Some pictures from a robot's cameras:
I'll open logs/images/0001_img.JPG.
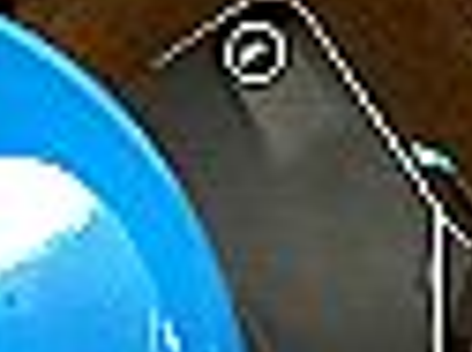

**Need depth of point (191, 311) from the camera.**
15.5cm

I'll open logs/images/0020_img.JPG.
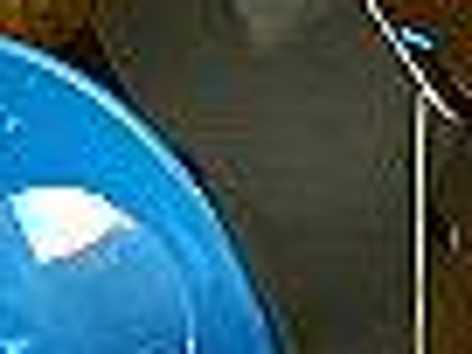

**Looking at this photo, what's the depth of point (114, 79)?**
62.1cm

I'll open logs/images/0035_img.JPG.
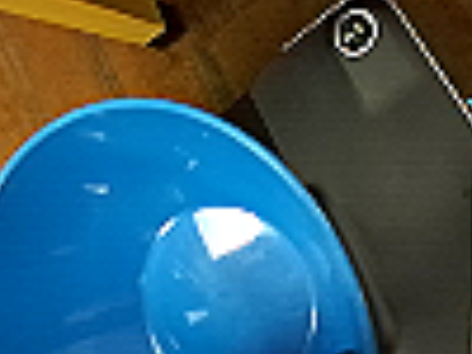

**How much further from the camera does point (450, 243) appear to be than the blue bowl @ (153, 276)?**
23.4cm

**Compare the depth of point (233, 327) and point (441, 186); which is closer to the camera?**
point (233, 327)

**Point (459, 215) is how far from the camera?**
43.4cm

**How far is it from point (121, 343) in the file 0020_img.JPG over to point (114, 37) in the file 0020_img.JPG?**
46.6cm

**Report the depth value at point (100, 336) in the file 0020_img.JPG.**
17.8cm

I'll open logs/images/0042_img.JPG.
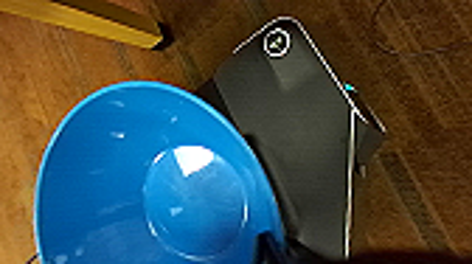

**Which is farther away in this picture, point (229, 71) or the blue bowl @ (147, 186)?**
point (229, 71)

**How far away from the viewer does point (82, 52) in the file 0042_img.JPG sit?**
122.9cm

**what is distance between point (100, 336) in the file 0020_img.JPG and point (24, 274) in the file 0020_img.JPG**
3.3cm

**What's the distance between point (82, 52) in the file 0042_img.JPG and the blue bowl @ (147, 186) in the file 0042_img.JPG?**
129.7cm

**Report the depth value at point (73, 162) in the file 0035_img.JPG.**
17.1cm

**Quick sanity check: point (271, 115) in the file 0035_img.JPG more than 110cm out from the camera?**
no

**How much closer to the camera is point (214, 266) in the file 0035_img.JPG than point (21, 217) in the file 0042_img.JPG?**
149.8cm

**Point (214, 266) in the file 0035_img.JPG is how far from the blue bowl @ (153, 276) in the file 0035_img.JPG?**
3.2cm

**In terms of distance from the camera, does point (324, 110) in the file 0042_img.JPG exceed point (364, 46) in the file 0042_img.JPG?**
no

